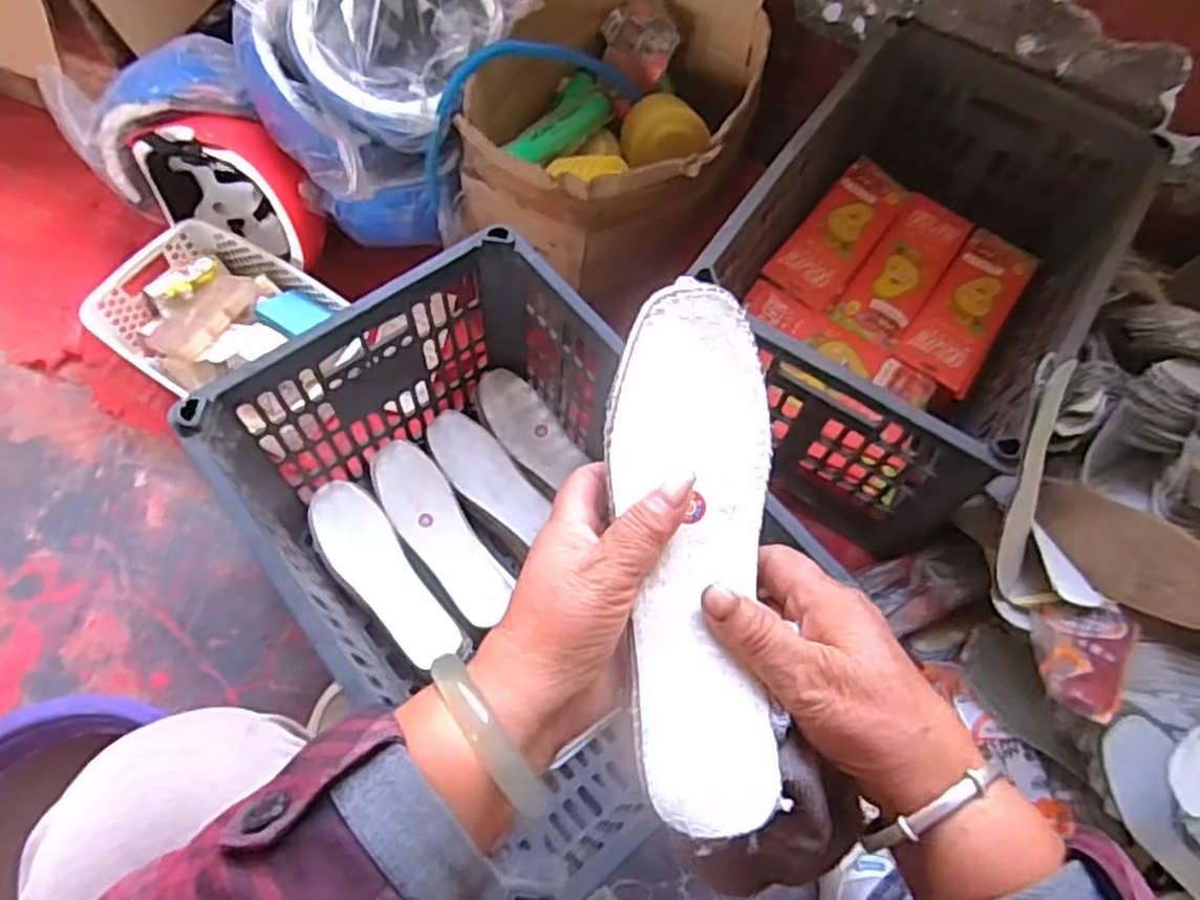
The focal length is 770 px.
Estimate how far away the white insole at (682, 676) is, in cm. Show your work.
Endpoints: (682, 278), (703, 838)
Real size ≈ 24.8 cm
Size in the image = √((703 - 682)² + (838 - 278)²) = 560 px
Distance from the camera = focal length × real size / size in the image = 770 × 24.8 / 560 = 34.1 cm
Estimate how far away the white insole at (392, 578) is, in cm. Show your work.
Endpoints: (316, 491), (432, 667)
Real size ≈ 22.2 cm
Size in the image = √((432 - 316)² + (667 - 491)²) = 211 px
Distance from the camera = focal length × real size / size in the image = 770 × 22.2 / 211 = 81.0 cm
